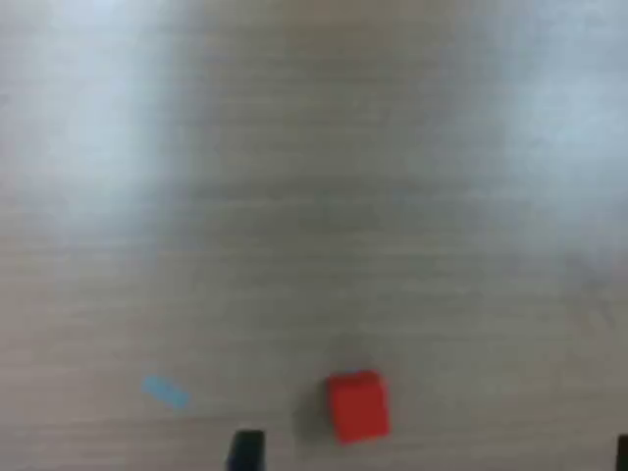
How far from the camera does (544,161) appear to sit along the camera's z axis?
31.8cm

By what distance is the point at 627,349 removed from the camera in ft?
1.054

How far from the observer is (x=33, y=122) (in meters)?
0.293

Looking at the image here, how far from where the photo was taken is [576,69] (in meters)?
0.321

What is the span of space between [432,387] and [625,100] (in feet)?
0.603

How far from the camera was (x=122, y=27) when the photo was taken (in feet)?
0.978

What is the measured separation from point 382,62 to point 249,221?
0.107 meters

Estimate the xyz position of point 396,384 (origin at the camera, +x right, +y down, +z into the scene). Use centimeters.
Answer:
(4.3, 7.5, 30.9)

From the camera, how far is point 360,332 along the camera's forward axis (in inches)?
12.09

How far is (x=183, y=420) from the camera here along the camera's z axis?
298 millimetres

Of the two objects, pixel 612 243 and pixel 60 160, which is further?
pixel 612 243

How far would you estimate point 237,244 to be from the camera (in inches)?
11.89

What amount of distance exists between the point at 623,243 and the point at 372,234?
135 mm

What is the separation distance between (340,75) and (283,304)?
121 millimetres

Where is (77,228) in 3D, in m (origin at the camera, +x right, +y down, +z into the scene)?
(-0.115, -0.005, 0.294)

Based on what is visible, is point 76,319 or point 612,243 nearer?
point 76,319

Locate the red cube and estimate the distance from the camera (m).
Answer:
(358,404), 0.283 m
